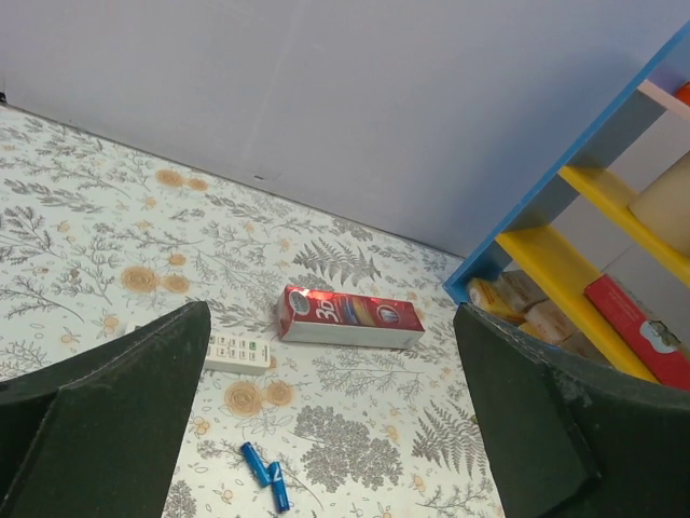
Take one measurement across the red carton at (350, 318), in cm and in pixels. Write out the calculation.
Real size ≈ 6.5 cm
Edge pixels: (348, 344), (352, 294)
Size in pixels = √((352 − 348)² + (344 − 294)²) = 50 px
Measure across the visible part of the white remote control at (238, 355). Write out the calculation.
Real size ≈ 3.7 cm
Edge pixels: (235, 372), (242, 337)
Size in pixels = √((242 − 235)² + (372 − 337)²) = 36 px
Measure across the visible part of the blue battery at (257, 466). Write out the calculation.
Real size ≈ 4.2 cm
Edge pixels: (245, 444), (267, 484)
Size in pixels = √((267 − 245)² + (484 − 444)²) = 46 px
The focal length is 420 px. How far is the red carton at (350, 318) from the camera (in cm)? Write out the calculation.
Depth = focal length × real size / size in pixels = 420 × 6.5 / 50 = 54.6 cm
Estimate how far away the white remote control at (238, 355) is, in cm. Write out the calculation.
Depth = focal length × real size / size in pixels = 420 × 3.7 / 36 = 43.2 cm
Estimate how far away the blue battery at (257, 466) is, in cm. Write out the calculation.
Depth = focal length × real size / size in pixels = 420 × 4.2 / 46 = 38.3 cm
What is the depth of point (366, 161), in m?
0.720
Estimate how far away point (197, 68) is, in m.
0.591
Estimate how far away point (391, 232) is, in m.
0.836
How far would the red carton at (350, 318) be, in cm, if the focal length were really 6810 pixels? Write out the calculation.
Depth = focal length × real size / size in pixels = 6810 × 6.5 / 50 = 885.3 cm
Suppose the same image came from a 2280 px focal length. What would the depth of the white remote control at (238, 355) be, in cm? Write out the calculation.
Depth = focal length × real size / size in pixels = 2280 × 3.7 / 36 = 234.3 cm
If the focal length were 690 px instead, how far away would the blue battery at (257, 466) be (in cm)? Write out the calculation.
Depth = focal length × real size / size in pixels = 690 × 4.2 / 46 = 63.0 cm
